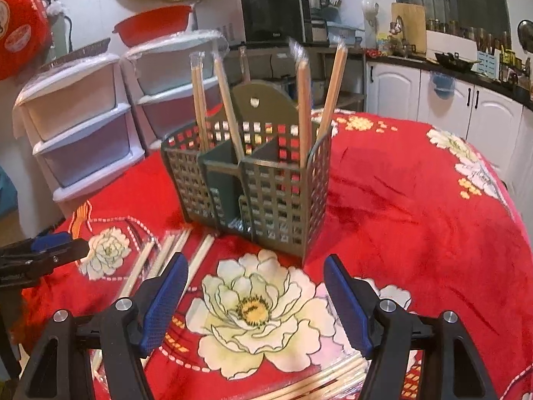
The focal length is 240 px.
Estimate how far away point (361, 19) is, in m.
1.378
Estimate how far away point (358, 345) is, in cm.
6.4
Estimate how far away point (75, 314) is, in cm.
18.5
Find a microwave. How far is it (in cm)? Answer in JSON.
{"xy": [245, 14], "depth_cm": 68.9}
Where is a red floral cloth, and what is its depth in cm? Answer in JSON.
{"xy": [418, 217], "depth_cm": 23.7}
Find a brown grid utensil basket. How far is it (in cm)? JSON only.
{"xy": [258, 196], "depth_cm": 21.5}
